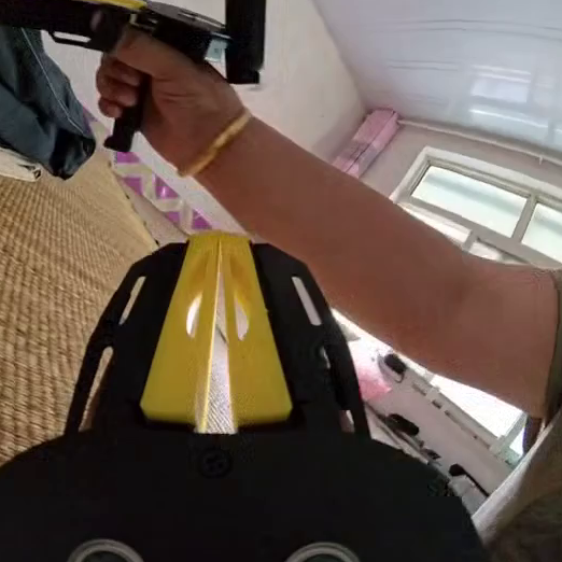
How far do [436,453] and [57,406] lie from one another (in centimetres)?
210.9

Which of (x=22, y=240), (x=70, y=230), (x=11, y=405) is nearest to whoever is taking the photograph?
(x=11, y=405)

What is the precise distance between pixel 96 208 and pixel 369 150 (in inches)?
104.18

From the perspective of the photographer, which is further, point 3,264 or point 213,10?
point 213,10

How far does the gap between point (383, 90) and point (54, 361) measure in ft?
10.60

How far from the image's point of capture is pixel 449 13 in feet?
4.55

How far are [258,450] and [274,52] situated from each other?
268.1cm

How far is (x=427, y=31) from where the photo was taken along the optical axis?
163.6 cm

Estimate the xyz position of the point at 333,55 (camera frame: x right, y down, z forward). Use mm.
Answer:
(575, -2033, 2312)

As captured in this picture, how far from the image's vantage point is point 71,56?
1.23 meters

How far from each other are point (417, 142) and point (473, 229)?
1010 mm

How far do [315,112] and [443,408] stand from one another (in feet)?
8.46

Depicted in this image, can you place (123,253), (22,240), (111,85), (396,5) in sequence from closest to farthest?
(111,85) < (22,240) < (123,253) < (396,5)

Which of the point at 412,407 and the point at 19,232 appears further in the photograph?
the point at 412,407

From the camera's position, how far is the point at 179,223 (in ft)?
7.50

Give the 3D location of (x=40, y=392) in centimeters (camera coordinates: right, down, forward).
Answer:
(-14.2, 7.6, 14.4)

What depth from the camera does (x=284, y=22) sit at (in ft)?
6.22

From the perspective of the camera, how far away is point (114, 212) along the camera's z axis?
0.73 metres

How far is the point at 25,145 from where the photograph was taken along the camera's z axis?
12.15 inches

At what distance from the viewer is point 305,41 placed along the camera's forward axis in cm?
209.1

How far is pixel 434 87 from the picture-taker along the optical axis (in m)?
2.12

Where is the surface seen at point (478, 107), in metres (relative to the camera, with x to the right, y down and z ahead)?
(1.713, -1.315, 1.987)

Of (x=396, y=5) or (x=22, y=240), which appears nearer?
(x=22, y=240)
